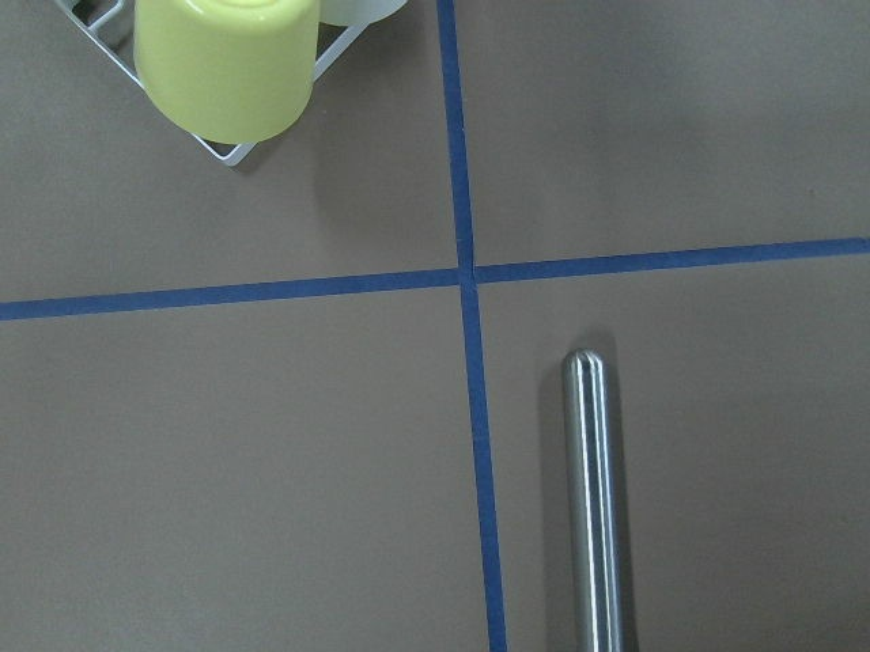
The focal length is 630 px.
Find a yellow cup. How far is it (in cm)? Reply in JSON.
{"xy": [224, 67], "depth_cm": 22.9}
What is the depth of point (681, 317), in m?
0.365
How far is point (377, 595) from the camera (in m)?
0.357
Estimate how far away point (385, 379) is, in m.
0.359
